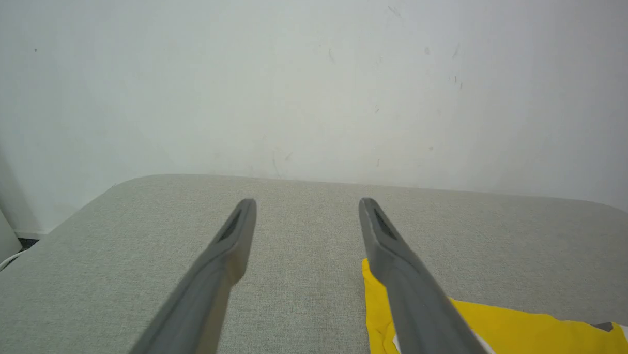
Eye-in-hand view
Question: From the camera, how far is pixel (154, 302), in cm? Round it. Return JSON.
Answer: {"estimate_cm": 24}

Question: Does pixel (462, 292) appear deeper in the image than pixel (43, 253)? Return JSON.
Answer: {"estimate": false}

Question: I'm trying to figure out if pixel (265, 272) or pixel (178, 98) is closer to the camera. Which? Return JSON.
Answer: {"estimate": "pixel (265, 272)"}

